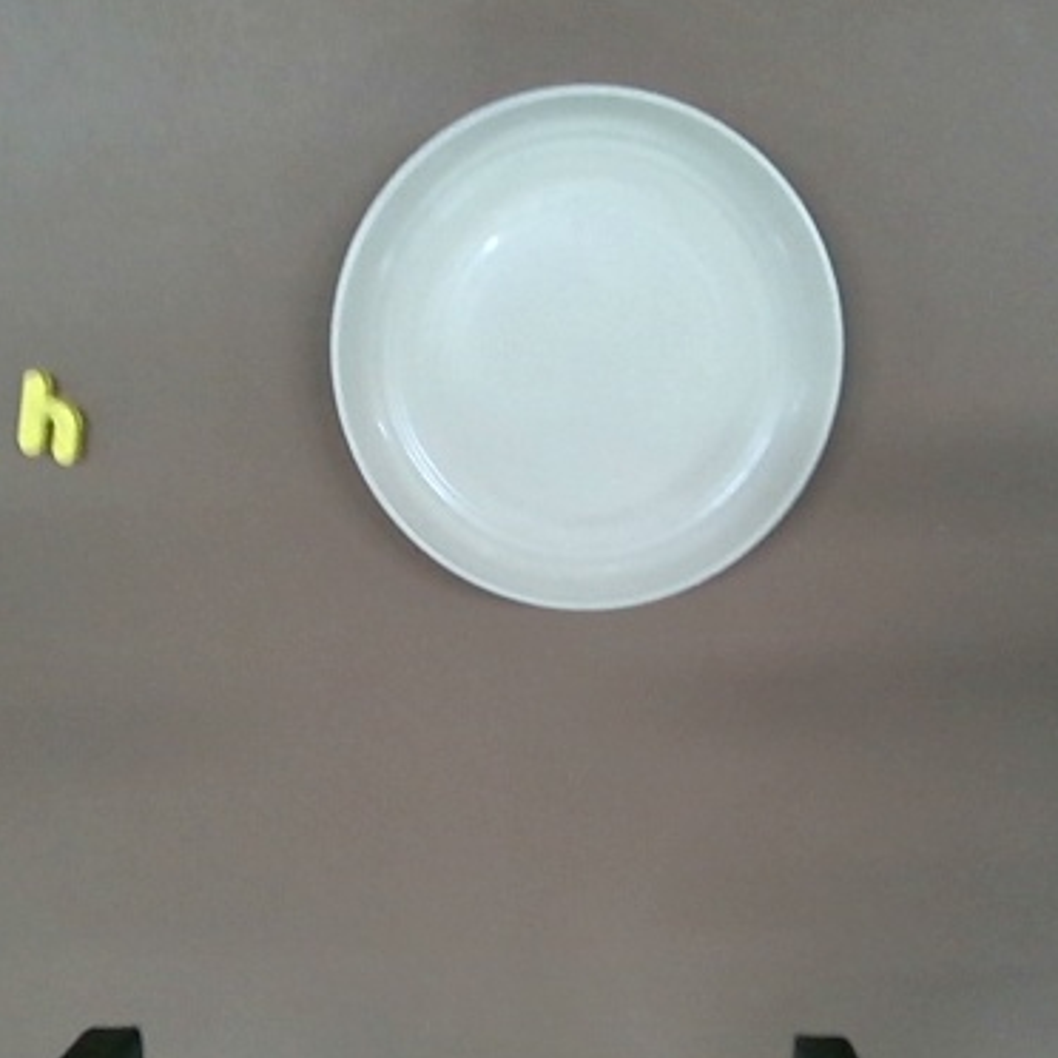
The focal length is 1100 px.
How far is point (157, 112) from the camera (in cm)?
41.9
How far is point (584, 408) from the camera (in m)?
0.452
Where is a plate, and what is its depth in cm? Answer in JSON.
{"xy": [584, 334], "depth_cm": 44.1}
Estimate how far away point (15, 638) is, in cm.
50.2
